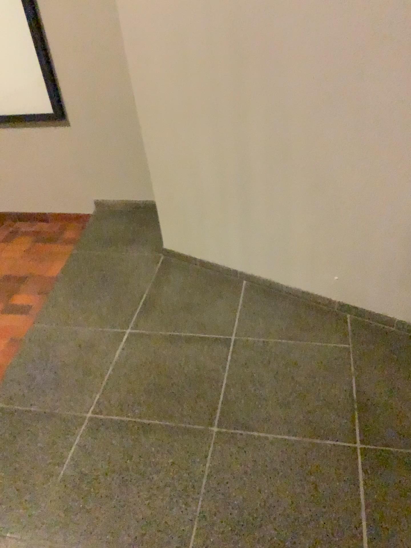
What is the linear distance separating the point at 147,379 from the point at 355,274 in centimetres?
115

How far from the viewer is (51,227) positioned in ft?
12.6

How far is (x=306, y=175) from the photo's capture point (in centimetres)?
215

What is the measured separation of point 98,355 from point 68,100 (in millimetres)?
1911

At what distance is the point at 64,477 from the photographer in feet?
5.99

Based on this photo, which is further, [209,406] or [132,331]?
[132,331]

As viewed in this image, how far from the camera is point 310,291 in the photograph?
8.26 ft

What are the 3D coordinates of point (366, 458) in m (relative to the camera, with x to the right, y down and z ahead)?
(0.62, 0.73, 1.77)

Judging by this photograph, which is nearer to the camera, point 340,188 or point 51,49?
point 340,188

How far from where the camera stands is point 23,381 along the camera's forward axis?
2.27m

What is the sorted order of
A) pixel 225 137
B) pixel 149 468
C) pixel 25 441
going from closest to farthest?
pixel 149 468, pixel 25 441, pixel 225 137

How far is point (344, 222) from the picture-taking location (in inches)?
85.2

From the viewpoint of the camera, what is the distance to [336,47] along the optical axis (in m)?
1.76

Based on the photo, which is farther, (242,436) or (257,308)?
(257,308)

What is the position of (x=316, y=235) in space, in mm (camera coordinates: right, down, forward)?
(564, -164, 2297)

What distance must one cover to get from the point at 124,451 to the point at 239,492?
506mm

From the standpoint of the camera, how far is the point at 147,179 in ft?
11.7

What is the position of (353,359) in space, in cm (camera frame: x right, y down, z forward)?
(71, 43, 217)

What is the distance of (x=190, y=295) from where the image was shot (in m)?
2.69

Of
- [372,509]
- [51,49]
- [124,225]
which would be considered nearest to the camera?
[372,509]

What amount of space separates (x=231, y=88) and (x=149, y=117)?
0.59 meters

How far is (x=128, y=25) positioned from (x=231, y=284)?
1480 millimetres

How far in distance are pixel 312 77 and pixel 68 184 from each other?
2378mm
